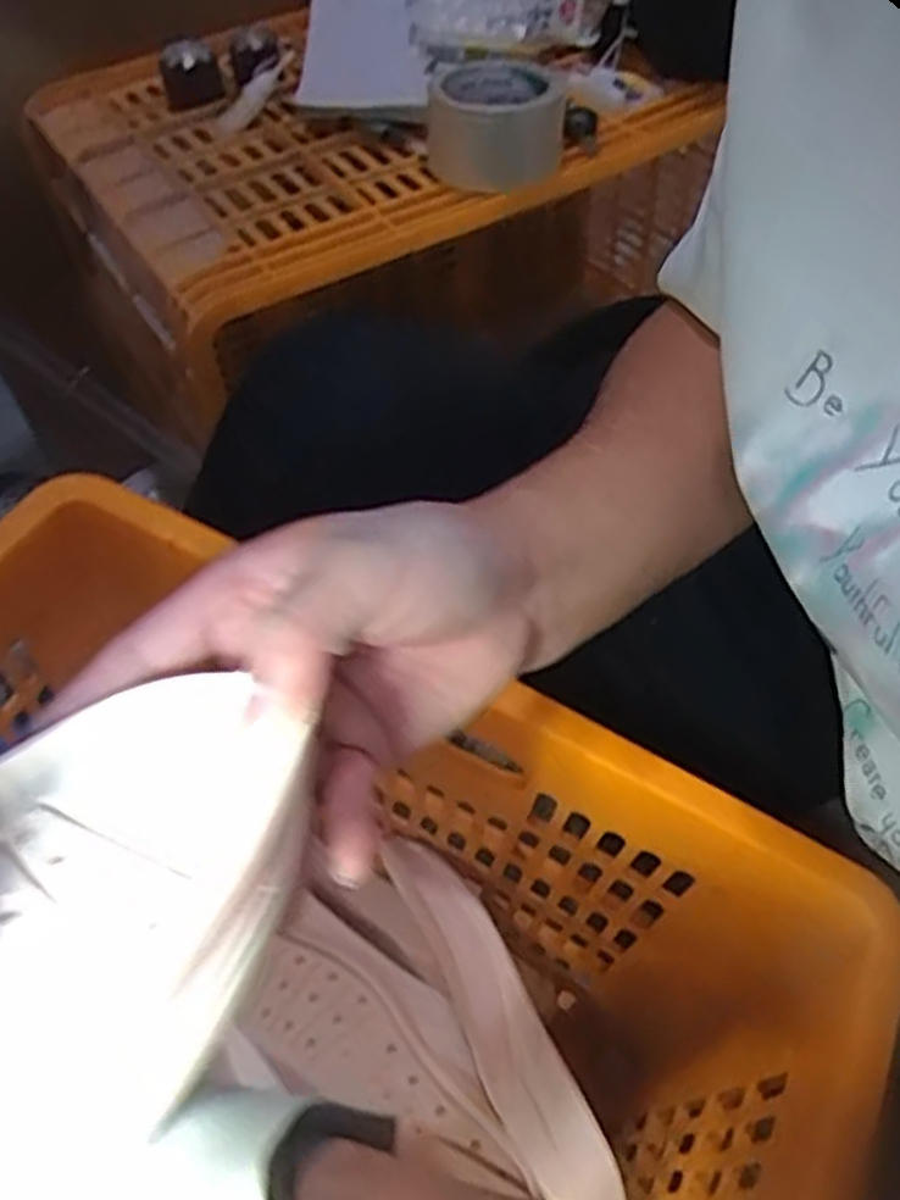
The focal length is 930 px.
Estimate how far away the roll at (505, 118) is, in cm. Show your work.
Opposite edges: (427, 124), (564, 124)
Real size ≈ 9.9 cm
Size in the image = 564 - 427 = 137 px
Distance from the camera = focal length * real size / size in the image = 930 * 9.9 / 137 = 67.2 cm
